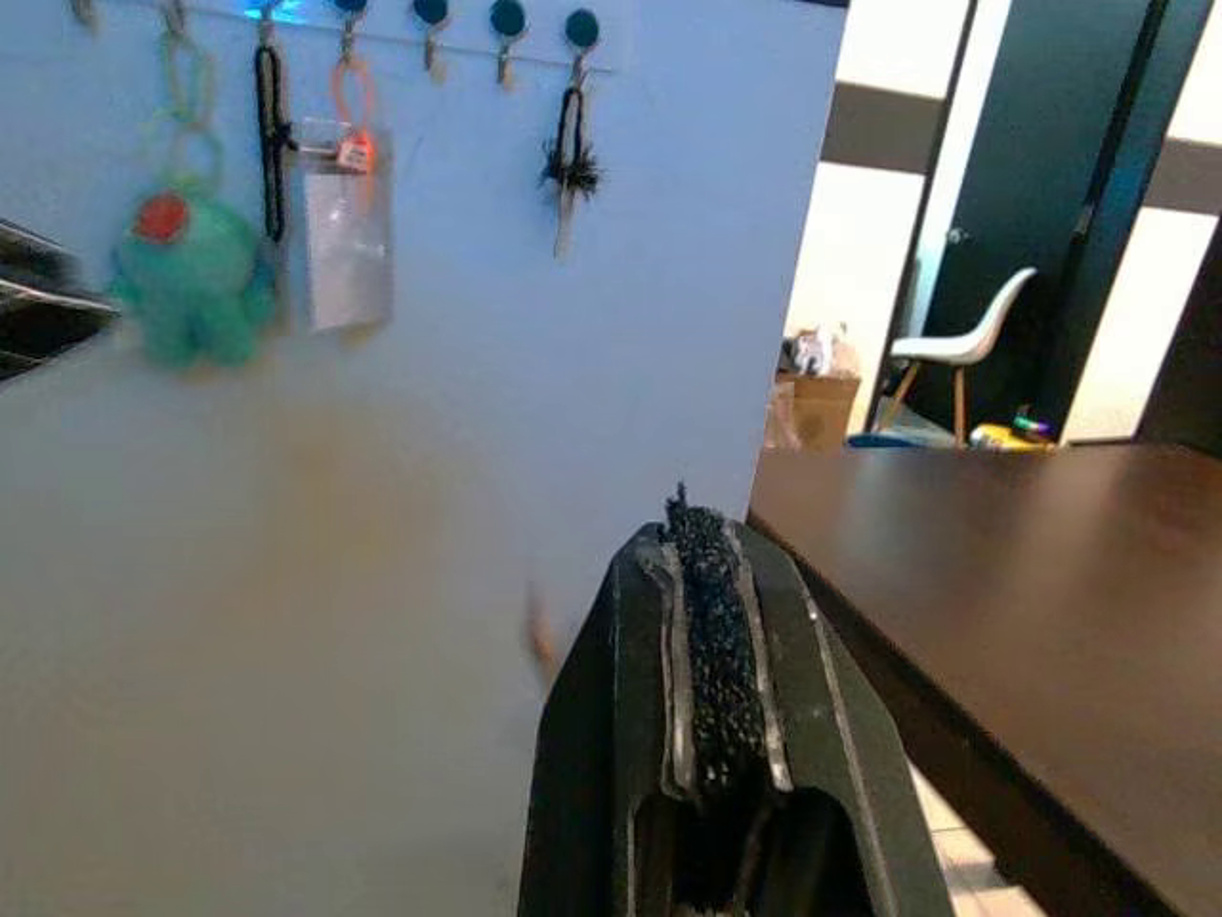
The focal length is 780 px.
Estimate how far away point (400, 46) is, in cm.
38.3
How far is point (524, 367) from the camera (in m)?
0.463
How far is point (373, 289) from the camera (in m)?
0.414
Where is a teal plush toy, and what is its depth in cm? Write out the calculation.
Position in the image: (193, 281)
Edge pixels: (192, 193), (192, 362)
Size in pixels = 362 - 193 = 169 px
True size ≈ 8.5 cm
Distance from the camera = focal length · true size / size in pixels = 780 · 8.5 / 169 = 39.2 cm
